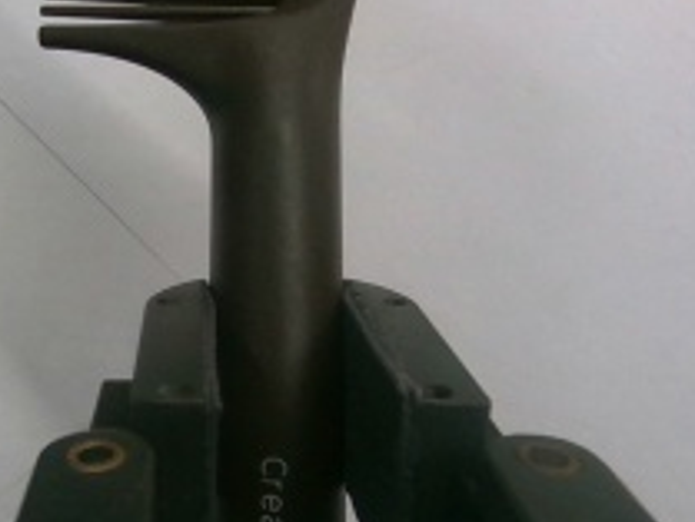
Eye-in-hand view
distance from pixel 34,88 to pixel 271,254? (in millimetres) Roughly is fine. Don't use digits. one hundred seventy-eight millimetres
Pixel 68,254 — depth? (in millimetres) Roughly is fine. Don't use digits. two hundred two millimetres
How far into the scene is pixel 550,427, counting from the camera? (in millimetres) Roughly is fine. Don't use digits. two hundred twelve millimetres
From where the camera is, is pixel 443,181 the more distant one compared to pixel 167,227? Return a boolean. true
Say the depth of pixel 34,88. (in millimetres) Roughly is fine. Don't use digits. two hundred thirty millimetres
What's the z-distance of pixel 636,470 from the camera? (in millimetres) Roughly is fine. Don't use digits. two hundred eleven millimetres
Between pixel 550,427 and pixel 167,227, how far is it? (in millimetres) Roughly is fine. Don't use digits. one hundred twenty-three millimetres
Find the depth of pixel 271,254. (in millimetres) Roughly is fine. Don't use digits. ninety millimetres
